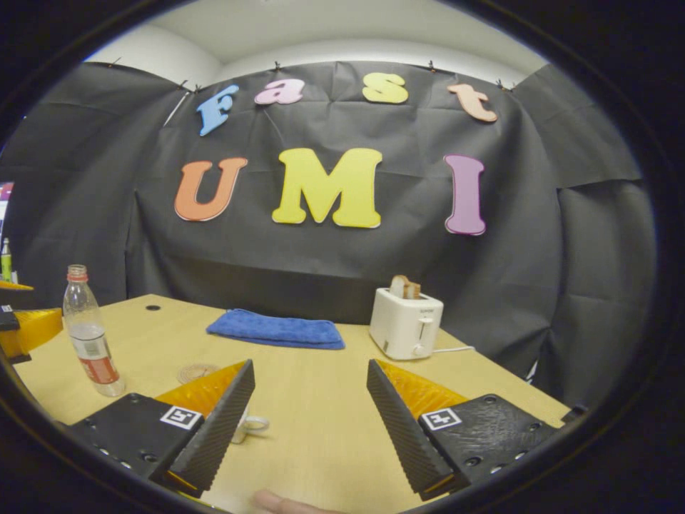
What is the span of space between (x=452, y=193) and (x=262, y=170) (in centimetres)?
67.6

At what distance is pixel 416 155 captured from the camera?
70.5cm

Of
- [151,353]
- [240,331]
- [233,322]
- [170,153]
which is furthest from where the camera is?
[170,153]

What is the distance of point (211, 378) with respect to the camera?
4.03 inches

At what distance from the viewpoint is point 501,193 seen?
0.607m

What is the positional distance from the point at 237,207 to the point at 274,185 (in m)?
0.163

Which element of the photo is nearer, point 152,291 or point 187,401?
point 187,401

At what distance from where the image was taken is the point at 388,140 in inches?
28.90

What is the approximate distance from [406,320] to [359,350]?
15.9 centimetres

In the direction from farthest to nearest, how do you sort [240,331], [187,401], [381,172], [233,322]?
[381,172], [233,322], [240,331], [187,401]

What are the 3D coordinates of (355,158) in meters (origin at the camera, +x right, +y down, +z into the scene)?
(0.054, -0.382, 0.729)

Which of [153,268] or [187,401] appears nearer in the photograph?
[187,401]

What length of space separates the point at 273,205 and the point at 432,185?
1.762 feet

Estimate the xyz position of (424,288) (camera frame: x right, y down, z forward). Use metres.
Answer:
(0.258, 0.110, 0.686)

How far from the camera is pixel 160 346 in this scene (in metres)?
0.367

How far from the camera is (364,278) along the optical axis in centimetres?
70.0

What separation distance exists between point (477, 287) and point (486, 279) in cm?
4.4

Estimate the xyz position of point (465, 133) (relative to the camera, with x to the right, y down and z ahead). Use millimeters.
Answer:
(489, -532, 669)

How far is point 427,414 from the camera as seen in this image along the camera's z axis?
0.069 metres

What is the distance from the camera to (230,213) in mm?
756

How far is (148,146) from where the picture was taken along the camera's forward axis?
31.18 inches

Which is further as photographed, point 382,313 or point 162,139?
point 162,139

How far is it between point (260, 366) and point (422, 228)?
0.602m
